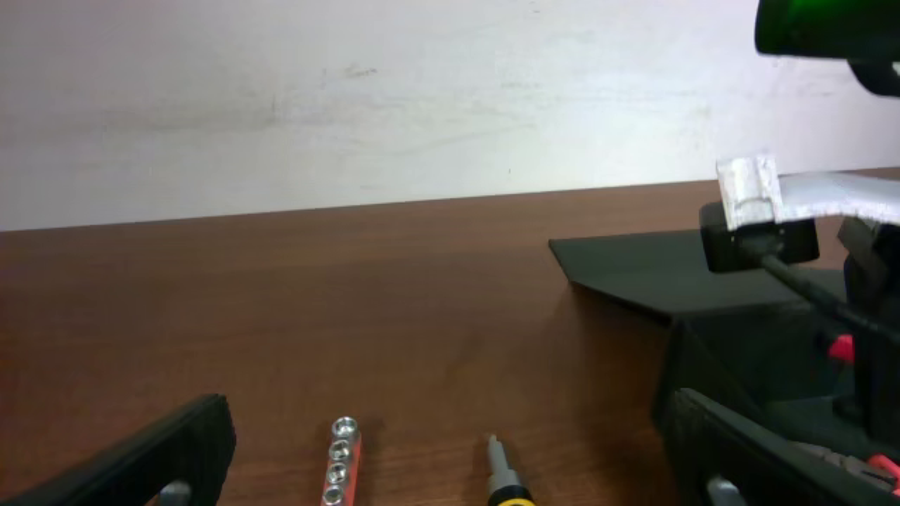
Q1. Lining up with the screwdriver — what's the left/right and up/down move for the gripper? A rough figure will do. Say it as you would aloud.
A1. Twenty-nine millimetres to the right, one hundred forty-two millimetres down

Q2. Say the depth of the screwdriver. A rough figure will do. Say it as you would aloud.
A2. Two hundred forty-two millimetres

